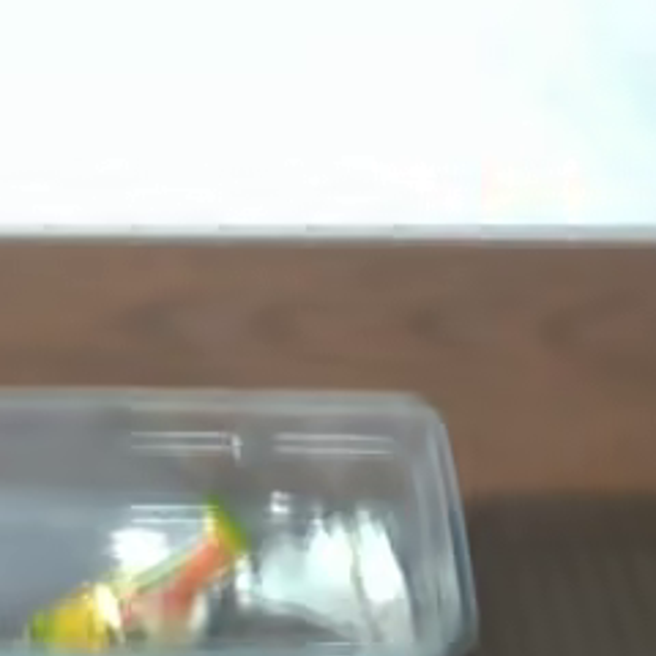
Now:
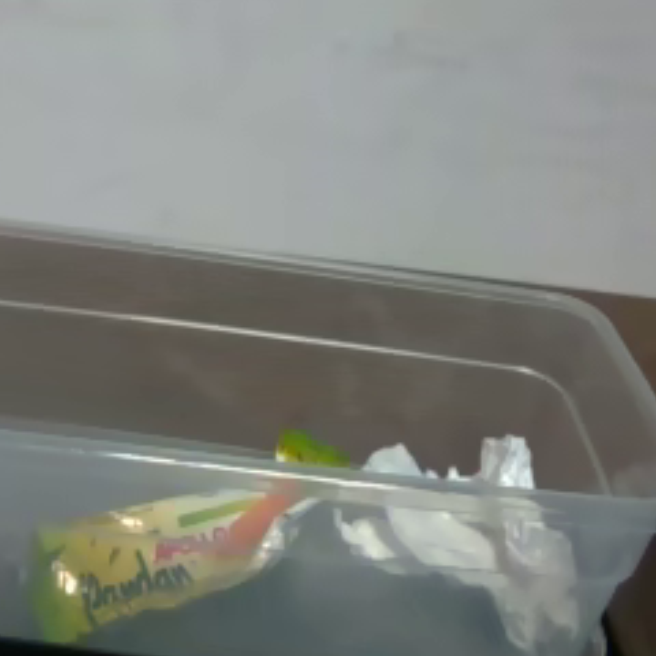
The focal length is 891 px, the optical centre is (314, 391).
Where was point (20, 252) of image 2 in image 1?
out of view
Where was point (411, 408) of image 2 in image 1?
[306, 469]
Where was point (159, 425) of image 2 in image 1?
[116, 487]
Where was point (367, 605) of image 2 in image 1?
out of view
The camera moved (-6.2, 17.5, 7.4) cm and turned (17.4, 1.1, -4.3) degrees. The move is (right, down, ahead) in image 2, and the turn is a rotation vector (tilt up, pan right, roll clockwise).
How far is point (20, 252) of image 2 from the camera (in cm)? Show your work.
Match in image 1: out of view, so can't triangulate
Depth by eye ≈ 33.6 cm
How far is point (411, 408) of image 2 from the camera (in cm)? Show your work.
Match in image 1: (306, 469)
Lens distortion: small
Corrected for the turn = (306, 469) rotated by (-17.4, -1.1, 4.3) degrees = (270, 757)
Shift in y = 757 − 408 = 349 px
Pixels from centre = 757 − 391 = 366 px
Depth = (focal length × move down − pixels from centre × move ahead) ÷ shift = (891 × 17.5 − 366 × 7.4) ÷ 349 = (15592.5 − 2708.4) ÷ 349 = 12884.1 ÷ 349 = 36.9 cm
